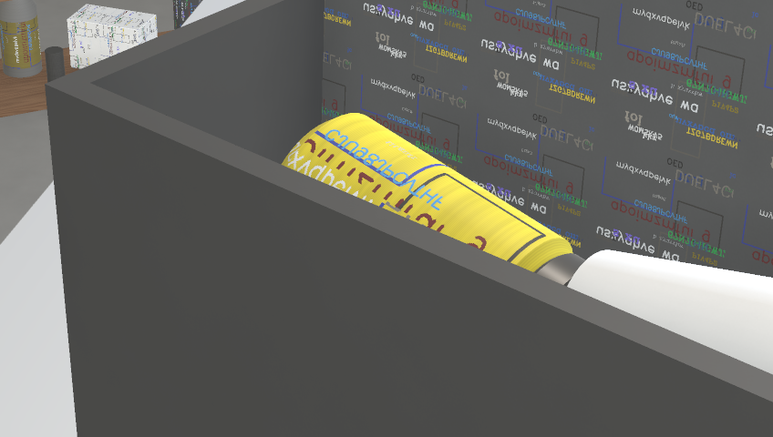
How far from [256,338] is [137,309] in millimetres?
70

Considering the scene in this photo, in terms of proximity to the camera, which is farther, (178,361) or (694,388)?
(178,361)

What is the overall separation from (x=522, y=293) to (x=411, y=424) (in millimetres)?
87

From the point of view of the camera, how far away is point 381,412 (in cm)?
63.2

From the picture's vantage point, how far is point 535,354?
569 millimetres

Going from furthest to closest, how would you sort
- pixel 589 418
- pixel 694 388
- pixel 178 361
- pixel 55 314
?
pixel 55 314
pixel 178 361
pixel 589 418
pixel 694 388

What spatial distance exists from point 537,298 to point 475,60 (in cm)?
19.4

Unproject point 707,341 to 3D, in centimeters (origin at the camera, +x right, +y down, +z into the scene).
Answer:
(11.0, 4.2, 59.2)

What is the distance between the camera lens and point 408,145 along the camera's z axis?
69.4 cm

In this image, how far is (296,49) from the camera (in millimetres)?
788

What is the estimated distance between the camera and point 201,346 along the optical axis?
0.690 meters

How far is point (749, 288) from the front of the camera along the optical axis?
0.599 metres

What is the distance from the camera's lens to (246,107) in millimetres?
774

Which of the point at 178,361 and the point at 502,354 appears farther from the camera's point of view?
the point at 178,361

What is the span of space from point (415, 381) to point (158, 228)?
0.430 feet

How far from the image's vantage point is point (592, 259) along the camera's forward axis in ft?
2.107

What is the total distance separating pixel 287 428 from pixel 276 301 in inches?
2.24

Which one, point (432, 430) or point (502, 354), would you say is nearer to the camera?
point (502, 354)

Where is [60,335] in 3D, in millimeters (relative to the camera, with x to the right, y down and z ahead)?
(-175, 63, 928)

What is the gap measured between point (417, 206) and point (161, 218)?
0.330 feet

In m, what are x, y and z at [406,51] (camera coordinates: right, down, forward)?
(0.009, -0.073, 0.752)

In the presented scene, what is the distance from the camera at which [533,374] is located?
0.573 meters

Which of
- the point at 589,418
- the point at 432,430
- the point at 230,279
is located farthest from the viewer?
the point at 230,279
